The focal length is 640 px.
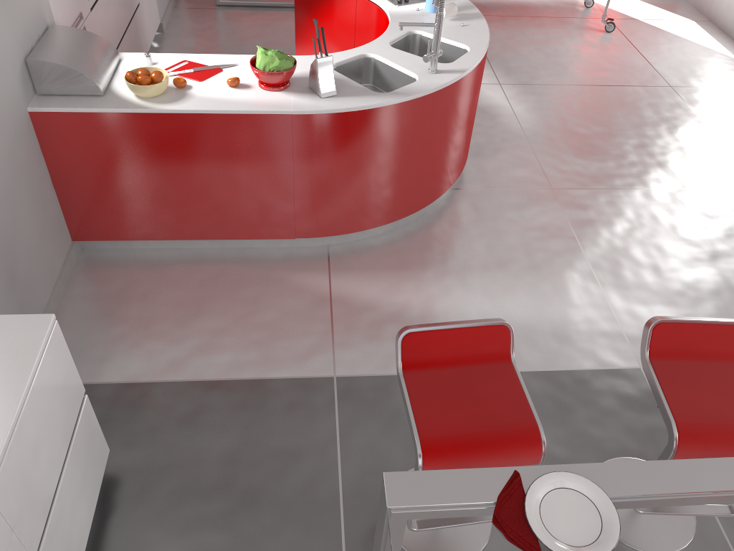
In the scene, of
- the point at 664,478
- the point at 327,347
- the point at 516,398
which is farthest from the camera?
the point at 327,347

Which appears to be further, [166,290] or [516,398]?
[166,290]

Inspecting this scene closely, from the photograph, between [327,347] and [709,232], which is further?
[709,232]

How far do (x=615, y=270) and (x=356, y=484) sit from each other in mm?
2011

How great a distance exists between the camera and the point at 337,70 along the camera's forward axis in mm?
3447

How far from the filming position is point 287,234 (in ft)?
11.5

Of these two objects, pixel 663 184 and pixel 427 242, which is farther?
pixel 663 184

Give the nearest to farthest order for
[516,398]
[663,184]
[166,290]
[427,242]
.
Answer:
[516,398] < [166,290] < [427,242] < [663,184]

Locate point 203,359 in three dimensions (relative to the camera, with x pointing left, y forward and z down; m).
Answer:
(0.77, 3.01, 0.40)

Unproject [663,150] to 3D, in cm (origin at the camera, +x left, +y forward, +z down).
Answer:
(-217, 465, -92)

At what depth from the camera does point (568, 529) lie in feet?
4.71

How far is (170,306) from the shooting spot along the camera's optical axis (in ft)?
10.6

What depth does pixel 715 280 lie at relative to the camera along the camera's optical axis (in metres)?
3.62

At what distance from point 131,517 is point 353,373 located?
1111mm

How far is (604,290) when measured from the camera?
3.51 m

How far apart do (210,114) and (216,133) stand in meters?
0.10

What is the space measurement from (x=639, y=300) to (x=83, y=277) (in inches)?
118

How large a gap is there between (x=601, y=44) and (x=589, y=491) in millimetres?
5548

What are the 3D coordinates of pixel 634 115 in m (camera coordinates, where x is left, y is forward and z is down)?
(-2.11, 5.02, -1.26)

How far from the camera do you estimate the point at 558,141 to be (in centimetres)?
466

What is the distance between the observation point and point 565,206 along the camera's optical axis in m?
4.07

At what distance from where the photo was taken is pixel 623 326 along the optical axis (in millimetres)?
3316

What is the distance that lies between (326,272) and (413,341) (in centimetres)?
149
